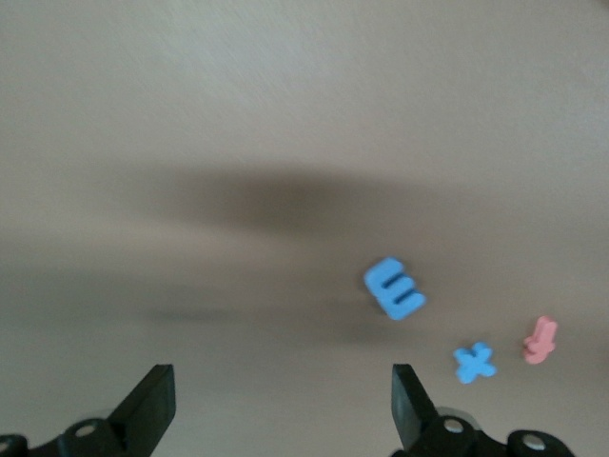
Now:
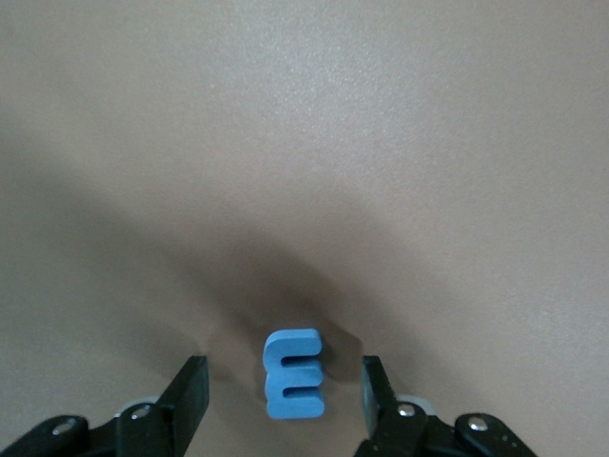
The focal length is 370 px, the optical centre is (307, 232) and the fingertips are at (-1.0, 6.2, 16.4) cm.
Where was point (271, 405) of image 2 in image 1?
[390, 312]
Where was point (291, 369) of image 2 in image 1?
[391, 287]
